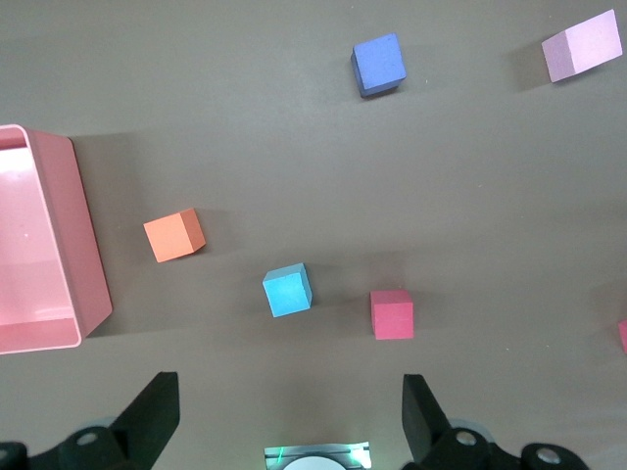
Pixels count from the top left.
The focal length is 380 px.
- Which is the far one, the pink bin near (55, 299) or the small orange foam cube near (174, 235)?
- the pink bin
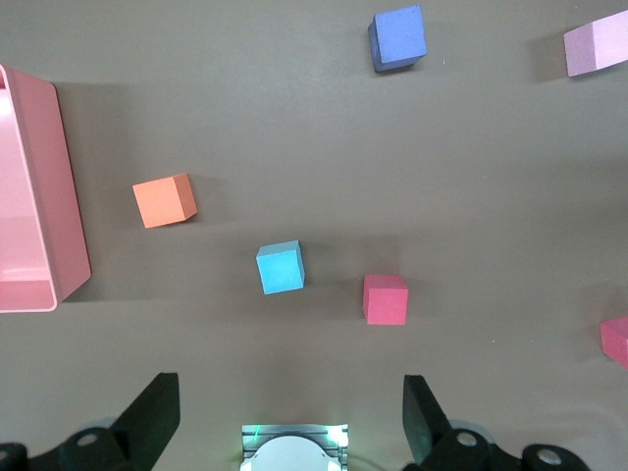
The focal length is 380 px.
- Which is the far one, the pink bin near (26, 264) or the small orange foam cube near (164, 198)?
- the pink bin
